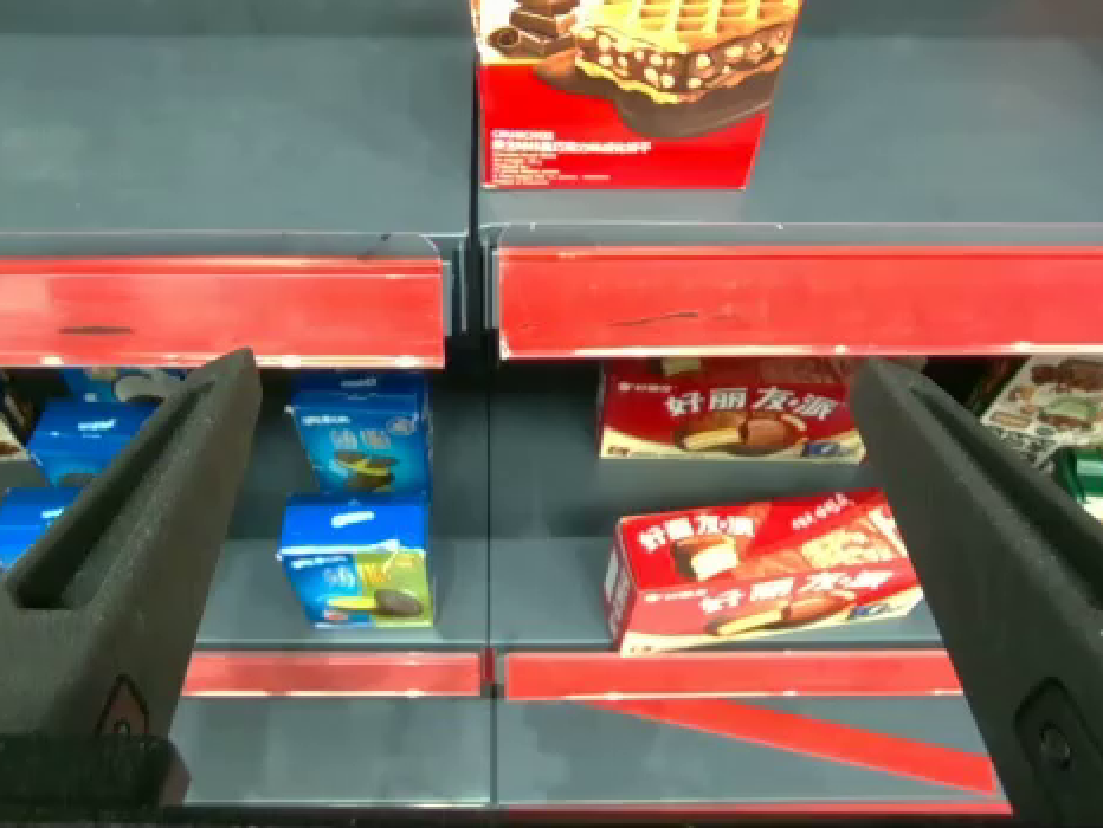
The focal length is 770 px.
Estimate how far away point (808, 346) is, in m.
0.26
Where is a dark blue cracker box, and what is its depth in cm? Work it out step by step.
Position in the image: (353, 545)
Edge pixels: (280, 562), (427, 559)
Size in the image = sqrt((427 - 280)^2 + (562 - 559)^2) = 147 px
True size ≈ 9.0 cm
Distance from the camera = focal length * true size / size in the image = 770 * 9.0 / 147 = 47.1 cm
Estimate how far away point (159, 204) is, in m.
0.28
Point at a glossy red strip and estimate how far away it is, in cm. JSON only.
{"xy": [827, 741], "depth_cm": 85.0}
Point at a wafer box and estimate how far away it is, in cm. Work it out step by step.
Position in the image: (633, 60)
Edge pixels: (479, 82), (777, 82)
Size in the image = 777 - 479 = 298 px
True size ≈ 9.1 cm
Distance from the camera = focal length * true size / size in the image = 770 * 9.1 / 298 = 23.5 cm
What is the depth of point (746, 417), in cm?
61.0
